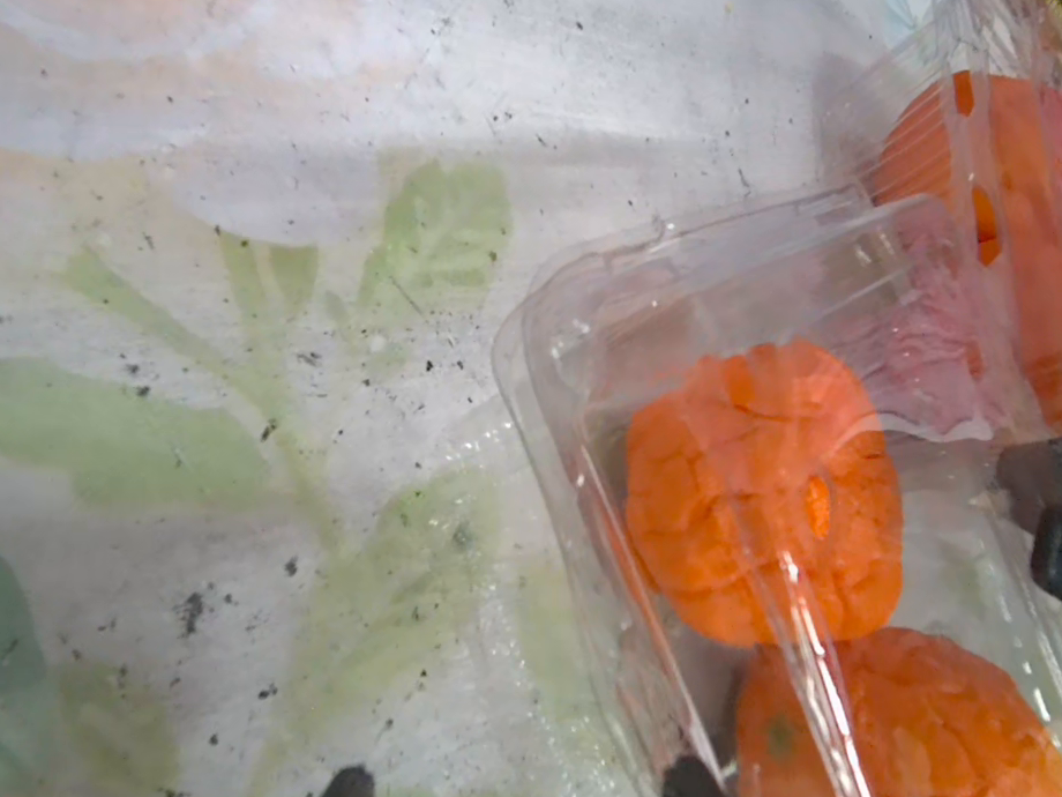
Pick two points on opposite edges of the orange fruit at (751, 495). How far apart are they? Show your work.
Actual size ≈ 5.8 cm
Edges: (625, 504), (896, 485)
Size in the image = sqrt((896 - 625)^2 + (504 - 485)^2) = 272 px
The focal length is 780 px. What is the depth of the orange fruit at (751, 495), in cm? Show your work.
Depth = focal length * actual size / size in the image = 780 * 5.8 / 272 = 16.6 cm
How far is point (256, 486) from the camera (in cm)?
13.0
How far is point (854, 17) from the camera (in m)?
0.341
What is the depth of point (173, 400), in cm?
12.5
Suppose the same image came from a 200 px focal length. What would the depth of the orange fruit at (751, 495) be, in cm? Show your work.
Depth = focal length * actual size / size in the image = 200 * 5.8 / 272 = 4.3 cm
